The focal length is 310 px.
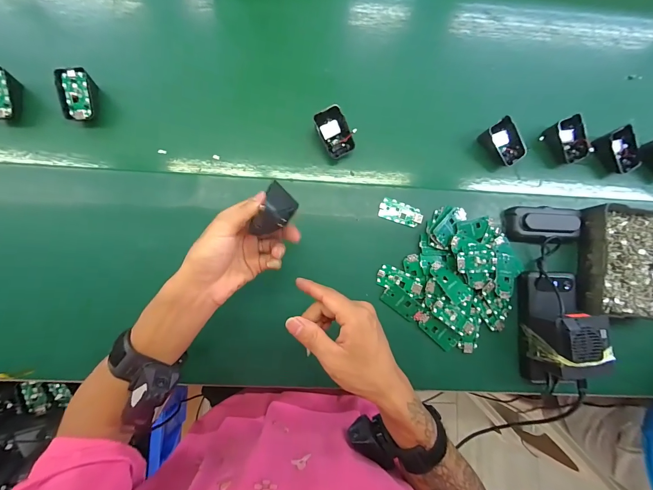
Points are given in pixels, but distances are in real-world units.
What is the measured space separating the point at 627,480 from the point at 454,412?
0.597m

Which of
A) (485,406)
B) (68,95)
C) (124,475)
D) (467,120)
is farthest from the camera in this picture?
(485,406)

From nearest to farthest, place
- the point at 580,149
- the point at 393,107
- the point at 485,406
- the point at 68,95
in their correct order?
the point at 68,95 < the point at 580,149 < the point at 393,107 < the point at 485,406

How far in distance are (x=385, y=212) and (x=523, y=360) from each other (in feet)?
0.966

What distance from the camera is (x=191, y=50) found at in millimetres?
579

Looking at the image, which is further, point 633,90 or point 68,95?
point 633,90

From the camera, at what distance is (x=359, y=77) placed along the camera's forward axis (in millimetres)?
619

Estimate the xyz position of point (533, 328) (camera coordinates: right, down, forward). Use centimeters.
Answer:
(28.8, 11.7, 44.1)

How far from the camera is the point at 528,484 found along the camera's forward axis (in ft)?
3.832

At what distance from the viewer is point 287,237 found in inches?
13.02

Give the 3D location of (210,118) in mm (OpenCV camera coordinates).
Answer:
(-241, -262, 630)

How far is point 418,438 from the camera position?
31.6cm

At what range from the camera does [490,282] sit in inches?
17.74

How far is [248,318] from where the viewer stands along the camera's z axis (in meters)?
0.511

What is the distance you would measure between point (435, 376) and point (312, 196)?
1.045 feet

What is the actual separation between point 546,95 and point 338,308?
519 millimetres

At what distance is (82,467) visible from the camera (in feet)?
0.915

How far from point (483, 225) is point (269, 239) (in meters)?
0.319

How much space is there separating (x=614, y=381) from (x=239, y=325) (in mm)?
709

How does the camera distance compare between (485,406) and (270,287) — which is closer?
(270,287)

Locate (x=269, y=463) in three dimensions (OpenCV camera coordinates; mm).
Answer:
(-58, 221, 317)

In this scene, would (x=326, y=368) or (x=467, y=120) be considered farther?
(x=467, y=120)

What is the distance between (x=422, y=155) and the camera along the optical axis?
610 millimetres
